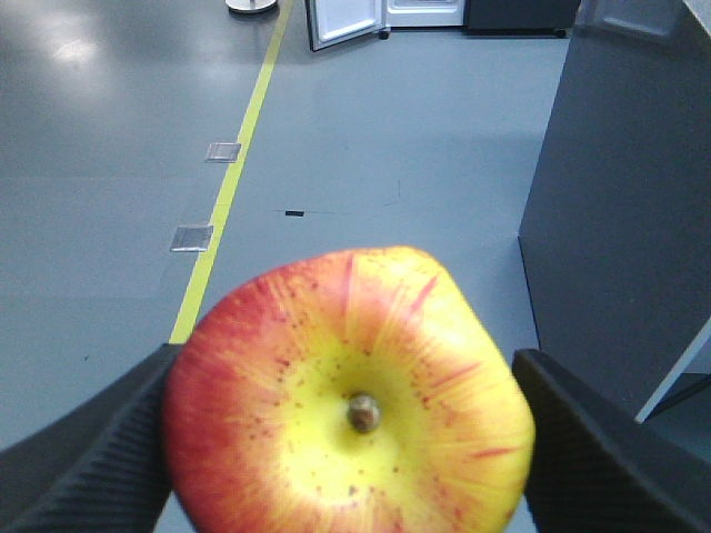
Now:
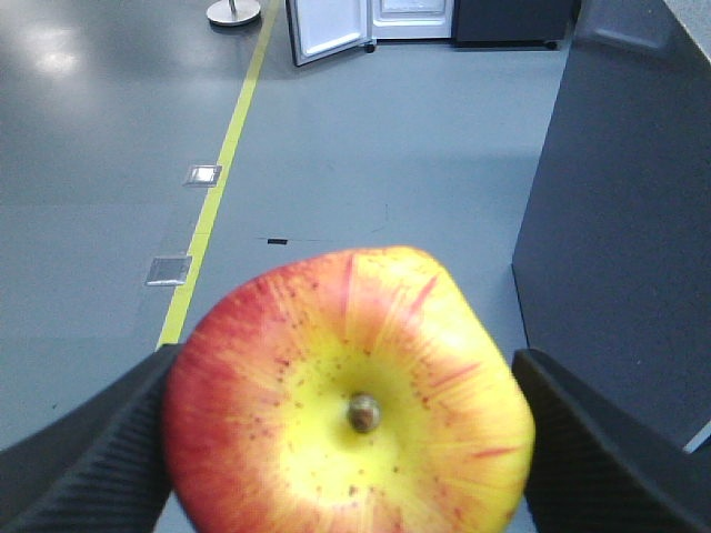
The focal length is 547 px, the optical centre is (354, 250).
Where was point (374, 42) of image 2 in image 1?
[388, 29]
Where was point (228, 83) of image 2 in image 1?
[246, 67]
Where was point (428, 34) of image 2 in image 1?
[440, 22]
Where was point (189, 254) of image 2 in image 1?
[211, 224]
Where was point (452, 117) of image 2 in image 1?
[463, 100]
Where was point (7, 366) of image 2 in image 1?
[39, 323]
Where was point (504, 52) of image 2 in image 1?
[515, 40]
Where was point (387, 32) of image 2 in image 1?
[400, 20]
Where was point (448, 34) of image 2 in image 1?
[460, 22]
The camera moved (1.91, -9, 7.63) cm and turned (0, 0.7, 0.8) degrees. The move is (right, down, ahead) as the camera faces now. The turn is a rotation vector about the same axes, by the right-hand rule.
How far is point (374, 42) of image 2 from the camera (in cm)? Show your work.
Same point in image 1: (388, 29)
Lens distortion: small
Without the rotation = (388, 29) rotated by (0, -0.7, -0.8) degrees = (378, 29)
Parallax in y = 29 - 42 = -13 px
Pixels from centre = 29 - 250 = -221 px
Depth = (focal length × move down - pixels from centre × move ahead) / parallax = (547 × (-9) - (-221) × 7.63) / (-13) = (-4923 - (-1686.23)) / (-13) = -3236.77 / (-13) = 249.0 cm
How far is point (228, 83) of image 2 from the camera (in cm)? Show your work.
Same point in image 1: (246, 67)
Lens distortion: small
Without the rotation = (246, 67) rotated by (0, -0.7, -0.8) degrees = (236, 68)
Parallax in y = 68 - 83 = -15 px
Pixels from centre = 68 - 250 = -182 px
Depth = (focal length × move down - pixels from centre × move ahead) / parallax = (547 × (-9) - (-182) × 7.63) / (-15) = (-4923 - (-1388.66)) / (-15) = -3534.34 / (-15) = 235.6 cm
